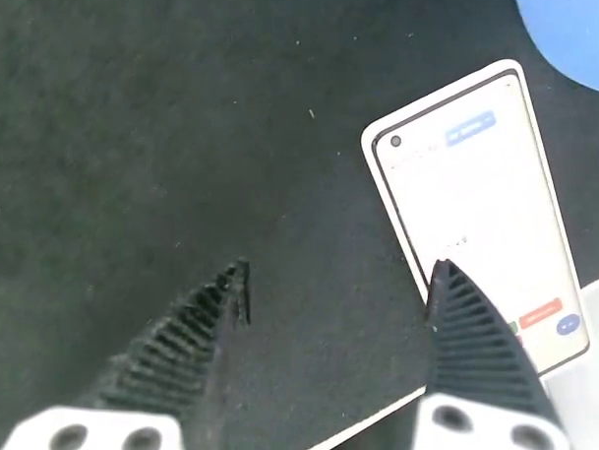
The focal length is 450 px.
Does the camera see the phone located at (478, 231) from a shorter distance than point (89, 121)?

No

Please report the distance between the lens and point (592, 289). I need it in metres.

0.236 metres or so.

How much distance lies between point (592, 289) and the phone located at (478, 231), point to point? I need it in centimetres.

Roughly 8.3 centimetres.

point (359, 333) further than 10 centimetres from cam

Yes

